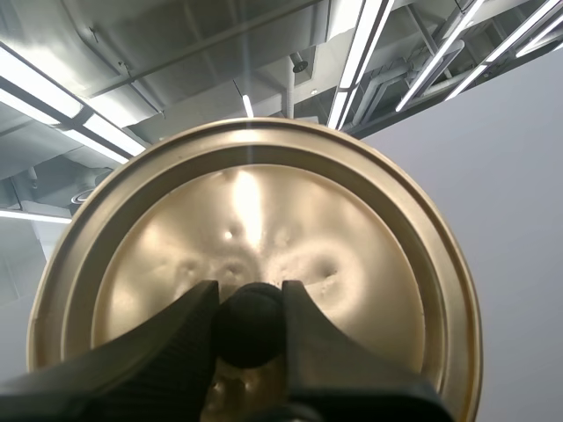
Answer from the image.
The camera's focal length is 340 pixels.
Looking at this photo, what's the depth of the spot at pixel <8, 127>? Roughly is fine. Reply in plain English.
Relative to the camera, the spot at pixel <8, 127> sits at a depth of 211 cm.
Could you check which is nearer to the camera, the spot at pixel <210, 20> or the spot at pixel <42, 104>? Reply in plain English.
Comparing the spot at pixel <210, 20> with the spot at pixel <42, 104>, the nearer to the camera is the spot at pixel <42, 104>.
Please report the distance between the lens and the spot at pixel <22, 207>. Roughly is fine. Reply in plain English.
The range from the camera to the spot at pixel <22, 207> is 268 cm.
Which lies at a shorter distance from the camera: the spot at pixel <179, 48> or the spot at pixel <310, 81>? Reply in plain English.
Of the spot at pixel <179, 48> and the spot at pixel <310, 81>, nearest the camera position is the spot at pixel <179, 48>.
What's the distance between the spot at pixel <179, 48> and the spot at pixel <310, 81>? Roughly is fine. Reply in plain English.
As the crow flies, the spot at pixel <179, 48> to the spot at pixel <310, 81> is 147 cm.
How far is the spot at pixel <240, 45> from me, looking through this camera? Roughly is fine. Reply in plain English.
Seen from the camera, the spot at pixel <240, 45> lies at a depth of 224 cm.
